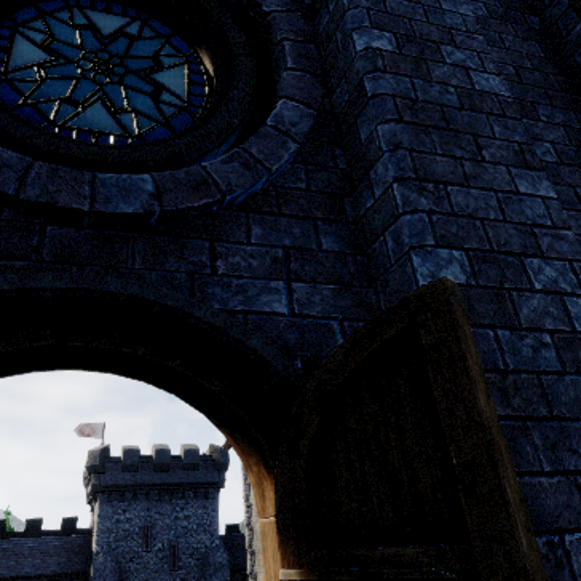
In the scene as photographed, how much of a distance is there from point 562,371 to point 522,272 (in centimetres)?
46

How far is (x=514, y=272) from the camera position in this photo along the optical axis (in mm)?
2447

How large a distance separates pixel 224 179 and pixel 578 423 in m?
1.79

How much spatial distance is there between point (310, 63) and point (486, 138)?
110 cm

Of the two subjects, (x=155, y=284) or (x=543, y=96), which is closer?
(x=155, y=284)

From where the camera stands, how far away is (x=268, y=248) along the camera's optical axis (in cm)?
249

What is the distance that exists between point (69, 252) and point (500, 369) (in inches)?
71.7

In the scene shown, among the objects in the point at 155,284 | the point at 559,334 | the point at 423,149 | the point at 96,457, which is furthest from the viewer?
the point at 96,457

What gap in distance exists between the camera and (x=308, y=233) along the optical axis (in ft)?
8.59

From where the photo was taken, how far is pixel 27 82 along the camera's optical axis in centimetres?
265

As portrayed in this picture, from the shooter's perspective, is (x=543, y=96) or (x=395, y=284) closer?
(x=395, y=284)

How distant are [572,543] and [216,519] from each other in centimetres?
4561

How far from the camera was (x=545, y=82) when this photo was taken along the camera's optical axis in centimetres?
397

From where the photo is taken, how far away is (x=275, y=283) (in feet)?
7.91

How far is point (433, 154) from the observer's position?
2632 mm

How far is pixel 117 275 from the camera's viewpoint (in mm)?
2123

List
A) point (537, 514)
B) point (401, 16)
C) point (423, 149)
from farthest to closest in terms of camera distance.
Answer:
point (401, 16) > point (423, 149) > point (537, 514)

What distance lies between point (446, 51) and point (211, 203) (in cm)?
183

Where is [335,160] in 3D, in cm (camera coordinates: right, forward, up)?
(24, 293, 76)

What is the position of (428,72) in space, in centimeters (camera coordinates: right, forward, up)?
(77, 296, 126)

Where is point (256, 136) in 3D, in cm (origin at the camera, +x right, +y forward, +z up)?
(-19, 263, 82)

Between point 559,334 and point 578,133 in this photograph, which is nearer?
point 559,334

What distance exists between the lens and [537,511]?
1.93 meters
